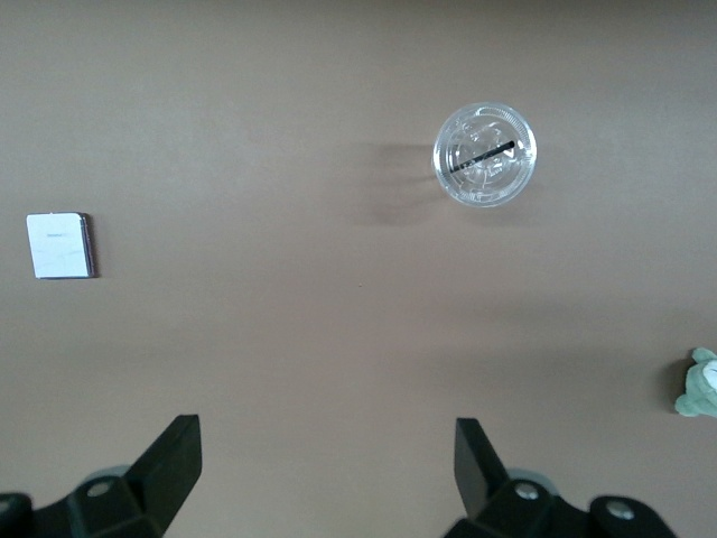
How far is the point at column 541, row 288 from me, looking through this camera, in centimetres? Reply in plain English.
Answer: The point at column 541, row 288 is at a depth of 57.3 centimeters.
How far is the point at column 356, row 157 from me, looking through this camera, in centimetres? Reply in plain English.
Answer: The point at column 356, row 157 is at a depth of 55.4 centimeters.
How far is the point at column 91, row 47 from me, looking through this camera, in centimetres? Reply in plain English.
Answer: The point at column 91, row 47 is at a depth of 54.0 centimeters.
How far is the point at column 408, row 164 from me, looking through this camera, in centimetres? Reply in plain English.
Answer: The point at column 408, row 164 is at a depth of 55.4 centimeters.
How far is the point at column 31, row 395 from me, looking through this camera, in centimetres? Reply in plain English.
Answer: The point at column 31, row 395 is at a depth of 61.3 centimeters.
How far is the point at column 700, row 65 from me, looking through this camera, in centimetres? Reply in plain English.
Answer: The point at column 700, row 65 is at a depth of 52.7 centimeters.
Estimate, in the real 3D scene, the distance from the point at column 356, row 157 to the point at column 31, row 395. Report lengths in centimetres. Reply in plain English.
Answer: The 3D distance between the point at column 356, row 157 and the point at column 31, row 395 comes to 56.8 centimeters.
